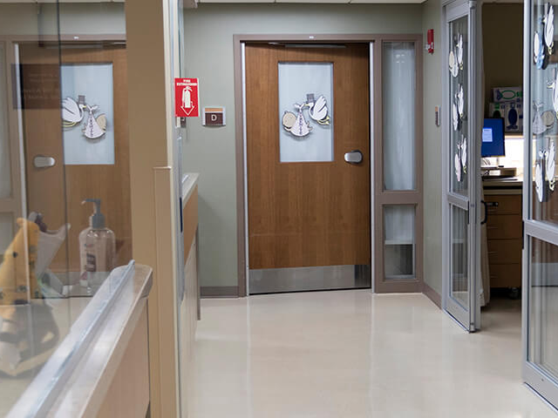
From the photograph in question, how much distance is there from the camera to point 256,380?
6078mm

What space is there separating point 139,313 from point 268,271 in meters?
6.49

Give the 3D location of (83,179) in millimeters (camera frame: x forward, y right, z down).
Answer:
(2330, -413, -61)

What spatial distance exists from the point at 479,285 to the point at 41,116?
5823mm

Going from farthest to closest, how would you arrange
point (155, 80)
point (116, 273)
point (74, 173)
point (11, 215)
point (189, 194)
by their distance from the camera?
1. point (189, 194)
2. point (155, 80)
3. point (116, 273)
4. point (74, 173)
5. point (11, 215)

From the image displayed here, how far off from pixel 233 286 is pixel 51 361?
24.4 ft

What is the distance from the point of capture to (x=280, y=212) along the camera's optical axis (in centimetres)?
923

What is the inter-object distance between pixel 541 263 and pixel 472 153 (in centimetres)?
162

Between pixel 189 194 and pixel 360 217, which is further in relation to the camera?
pixel 360 217

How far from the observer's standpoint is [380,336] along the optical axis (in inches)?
286

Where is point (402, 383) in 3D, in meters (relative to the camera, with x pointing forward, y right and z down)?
(5.90, 0.70, 0.99)

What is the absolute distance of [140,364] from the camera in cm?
279

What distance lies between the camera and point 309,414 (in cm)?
532

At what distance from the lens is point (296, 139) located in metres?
9.18

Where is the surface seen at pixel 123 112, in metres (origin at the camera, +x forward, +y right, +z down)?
(3.37, -0.48, -0.30)

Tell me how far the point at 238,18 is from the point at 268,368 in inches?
146

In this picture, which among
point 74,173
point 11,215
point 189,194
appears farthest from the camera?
point 189,194

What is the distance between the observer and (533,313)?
587cm

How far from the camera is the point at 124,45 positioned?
11.3ft

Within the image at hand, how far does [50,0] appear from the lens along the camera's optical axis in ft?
6.57

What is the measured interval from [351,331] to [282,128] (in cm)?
237

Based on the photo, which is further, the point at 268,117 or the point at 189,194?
the point at 268,117
